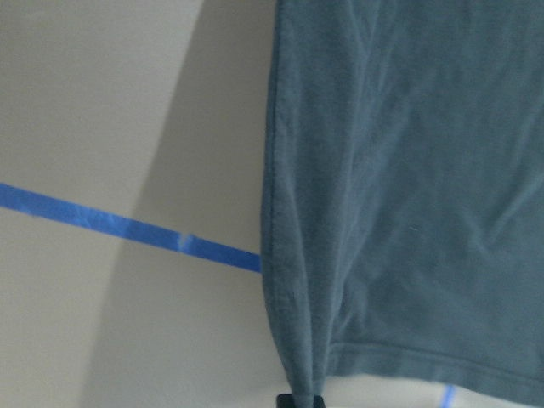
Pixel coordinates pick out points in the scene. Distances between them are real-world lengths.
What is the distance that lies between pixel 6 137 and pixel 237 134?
0.368ft

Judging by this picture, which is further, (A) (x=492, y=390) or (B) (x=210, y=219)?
(A) (x=492, y=390)

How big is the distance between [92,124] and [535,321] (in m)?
0.34

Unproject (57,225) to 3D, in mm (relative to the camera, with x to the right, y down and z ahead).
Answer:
(-106, 10, 195)

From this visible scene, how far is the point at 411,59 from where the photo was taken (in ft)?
0.83

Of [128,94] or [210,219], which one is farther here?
[210,219]

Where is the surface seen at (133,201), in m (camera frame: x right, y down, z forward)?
(-0.073, -0.002, 0.208)

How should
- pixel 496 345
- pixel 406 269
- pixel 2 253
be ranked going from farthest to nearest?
pixel 496 345 → pixel 406 269 → pixel 2 253

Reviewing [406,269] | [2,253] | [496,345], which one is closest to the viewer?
[2,253]

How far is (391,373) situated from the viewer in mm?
264

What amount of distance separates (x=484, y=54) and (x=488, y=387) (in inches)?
9.64

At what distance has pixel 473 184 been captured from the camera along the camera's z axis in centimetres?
28.0

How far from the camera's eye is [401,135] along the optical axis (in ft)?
0.84

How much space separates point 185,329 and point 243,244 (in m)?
0.06

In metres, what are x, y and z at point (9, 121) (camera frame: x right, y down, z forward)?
(-0.121, -0.039, 0.182)

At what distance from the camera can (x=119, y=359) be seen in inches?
8.51

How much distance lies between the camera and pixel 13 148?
0.18m

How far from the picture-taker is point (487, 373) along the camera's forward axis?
0.30 meters

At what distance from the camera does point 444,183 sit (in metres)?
0.27

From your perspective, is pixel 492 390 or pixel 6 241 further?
pixel 492 390

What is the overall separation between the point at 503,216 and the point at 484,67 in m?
0.11

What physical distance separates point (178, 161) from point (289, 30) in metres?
0.09

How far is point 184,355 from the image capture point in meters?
0.23
